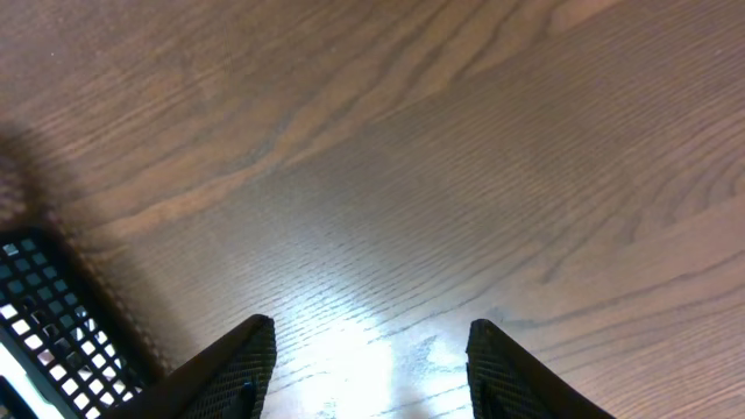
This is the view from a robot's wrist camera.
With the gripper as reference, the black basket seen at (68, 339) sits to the left.
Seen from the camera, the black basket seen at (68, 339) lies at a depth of 25.9 cm.
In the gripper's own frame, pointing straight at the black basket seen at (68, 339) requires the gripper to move down.
